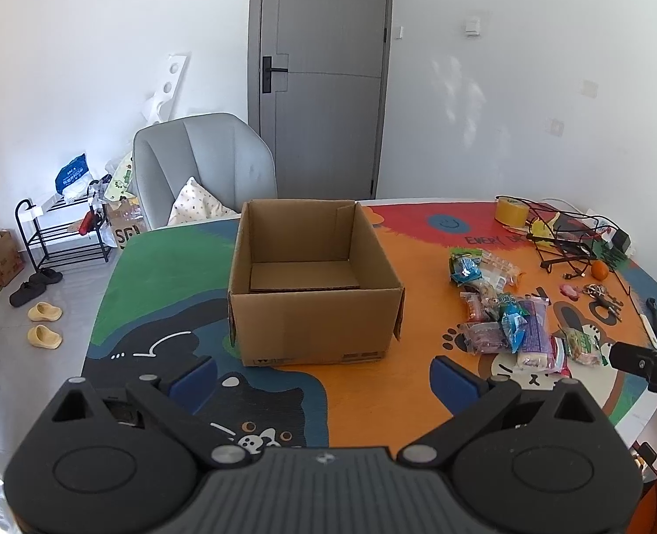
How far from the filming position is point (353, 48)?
165.8 cm

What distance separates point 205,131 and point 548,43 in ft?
3.855

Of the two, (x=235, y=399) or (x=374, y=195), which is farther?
(x=374, y=195)

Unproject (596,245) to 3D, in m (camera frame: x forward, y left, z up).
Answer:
(0.636, -0.694, 0.064)

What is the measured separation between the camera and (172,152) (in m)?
0.826

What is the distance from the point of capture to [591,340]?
1.067 feet

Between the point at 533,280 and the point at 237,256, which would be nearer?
the point at 237,256

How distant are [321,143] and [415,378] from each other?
1.871m

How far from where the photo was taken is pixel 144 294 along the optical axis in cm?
40.0

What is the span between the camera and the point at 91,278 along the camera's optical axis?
61.56 inches

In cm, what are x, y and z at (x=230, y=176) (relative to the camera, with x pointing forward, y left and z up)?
(97.8, 30.9, 28.8)

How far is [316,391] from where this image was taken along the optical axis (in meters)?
0.298

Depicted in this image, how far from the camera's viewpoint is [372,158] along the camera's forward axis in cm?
210.6

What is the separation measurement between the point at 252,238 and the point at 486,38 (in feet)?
4.180

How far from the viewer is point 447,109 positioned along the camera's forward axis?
1.341 meters

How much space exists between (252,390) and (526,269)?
48.9 centimetres

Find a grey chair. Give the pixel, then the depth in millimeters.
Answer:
(202,167), 917 millimeters

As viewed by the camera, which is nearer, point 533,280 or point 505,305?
point 505,305
